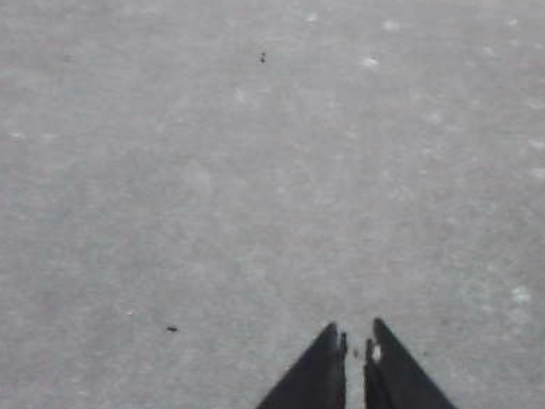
**Question:** What's the camera depth reading for the surface at (170, 357) in inches? Leave out the unit.
**Answer:** 10

**Question:** i need the depth for the surface at (412, 363)
I need it in inches. Leave out the unit.
**Answer:** 4

**Question:** Work out whether the surface at (179, 228) or the surface at (0, 132) is the more distant one.
**Answer:** surface at (0, 132)

**Question:** Hey, which is nearer the camera, the surface at (497, 241) or the surface at (249, 381)?
**Answer:** surface at (249, 381)

